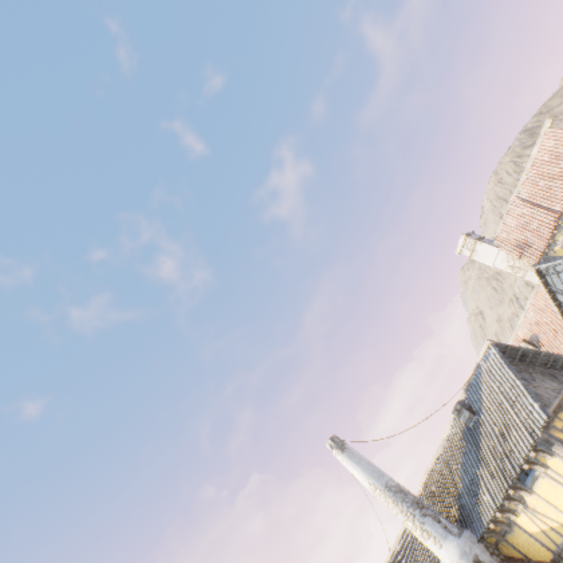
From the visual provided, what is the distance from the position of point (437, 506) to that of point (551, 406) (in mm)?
6553

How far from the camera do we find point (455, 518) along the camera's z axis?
649 inches

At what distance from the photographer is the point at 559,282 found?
22.0 metres

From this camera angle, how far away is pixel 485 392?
1644 cm

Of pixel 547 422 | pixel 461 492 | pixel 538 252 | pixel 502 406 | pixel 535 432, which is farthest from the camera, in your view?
pixel 538 252

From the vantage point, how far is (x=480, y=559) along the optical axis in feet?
47.3

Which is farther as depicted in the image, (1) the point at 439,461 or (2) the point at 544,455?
(1) the point at 439,461

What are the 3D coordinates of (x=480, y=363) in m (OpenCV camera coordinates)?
(8.17, 3.28, 17.36)

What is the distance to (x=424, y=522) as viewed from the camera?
15.7 m

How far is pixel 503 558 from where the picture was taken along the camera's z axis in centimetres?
1455

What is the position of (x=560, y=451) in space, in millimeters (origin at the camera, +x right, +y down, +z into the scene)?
(8650, 5152, 13217)

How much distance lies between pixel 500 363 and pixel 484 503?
4.81 m

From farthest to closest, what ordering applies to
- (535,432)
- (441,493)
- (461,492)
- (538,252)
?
(538,252) → (441,493) → (461,492) → (535,432)

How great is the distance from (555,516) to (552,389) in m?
4.47

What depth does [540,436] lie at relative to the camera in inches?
534

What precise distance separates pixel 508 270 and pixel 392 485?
1530 cm

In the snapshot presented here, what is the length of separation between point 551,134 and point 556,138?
1.74 ft

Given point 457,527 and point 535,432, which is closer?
point 535,432

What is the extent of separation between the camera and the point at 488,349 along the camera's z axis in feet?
55.8

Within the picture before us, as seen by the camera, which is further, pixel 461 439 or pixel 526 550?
pixel 461 439

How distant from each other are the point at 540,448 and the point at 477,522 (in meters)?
3.59

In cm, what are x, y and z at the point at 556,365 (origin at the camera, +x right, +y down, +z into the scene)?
(1156, 343, 1780)

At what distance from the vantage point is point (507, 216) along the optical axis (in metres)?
25.1
